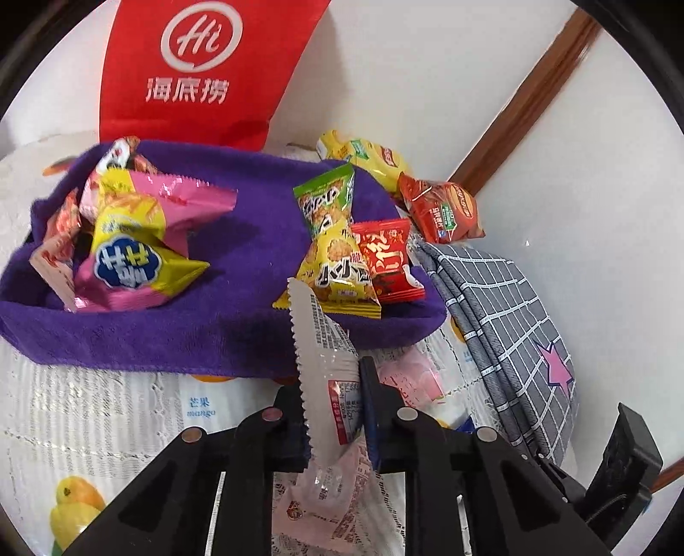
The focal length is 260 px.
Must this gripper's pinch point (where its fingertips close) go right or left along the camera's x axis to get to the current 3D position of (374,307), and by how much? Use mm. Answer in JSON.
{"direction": "right", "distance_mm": 23}

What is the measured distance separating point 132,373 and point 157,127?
0.864 feet

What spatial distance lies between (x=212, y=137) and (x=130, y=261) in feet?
0.723

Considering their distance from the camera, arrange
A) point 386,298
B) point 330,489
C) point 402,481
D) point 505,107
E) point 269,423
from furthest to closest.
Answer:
1. point 505,107
2. point 386,298
3. point 402,481
4. point 330,489
5. point 269,423

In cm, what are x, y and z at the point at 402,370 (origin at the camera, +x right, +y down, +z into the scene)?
(4.8, 5.5, 18.8)

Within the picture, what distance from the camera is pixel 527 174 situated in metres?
0.424

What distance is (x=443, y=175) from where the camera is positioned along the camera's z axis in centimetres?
55.4

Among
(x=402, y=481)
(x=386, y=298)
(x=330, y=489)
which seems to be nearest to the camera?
(x=330, y=489)

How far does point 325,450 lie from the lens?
6.8 cm

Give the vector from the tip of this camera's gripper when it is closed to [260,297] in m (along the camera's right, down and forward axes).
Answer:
(-0.055, -0.034, 0.048)

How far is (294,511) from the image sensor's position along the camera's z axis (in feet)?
0.318

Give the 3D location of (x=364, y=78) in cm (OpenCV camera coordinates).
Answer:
(4.2, -35.4, 31.5)

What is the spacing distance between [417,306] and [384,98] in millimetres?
383

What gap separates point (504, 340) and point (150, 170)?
34.8 cm

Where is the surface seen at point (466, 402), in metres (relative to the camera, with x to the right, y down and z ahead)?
(0.117, 0.096, 0.207)

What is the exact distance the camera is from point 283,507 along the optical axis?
0.097 metres

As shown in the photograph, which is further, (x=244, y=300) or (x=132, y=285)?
(x=244, y=300)

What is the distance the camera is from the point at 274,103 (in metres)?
0.233

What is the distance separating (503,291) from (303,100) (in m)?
0.425

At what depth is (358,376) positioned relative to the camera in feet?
0.342

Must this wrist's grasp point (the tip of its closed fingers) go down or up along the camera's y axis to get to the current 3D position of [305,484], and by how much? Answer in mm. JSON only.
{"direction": "down", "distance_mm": 58}

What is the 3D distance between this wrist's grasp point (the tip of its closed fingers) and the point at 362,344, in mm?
43

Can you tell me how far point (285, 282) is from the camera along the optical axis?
0.197 meters

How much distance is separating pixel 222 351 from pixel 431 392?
0.146 m

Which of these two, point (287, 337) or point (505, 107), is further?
point (505, 107)

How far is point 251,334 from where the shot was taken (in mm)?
128

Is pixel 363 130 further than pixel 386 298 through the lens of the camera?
Yes
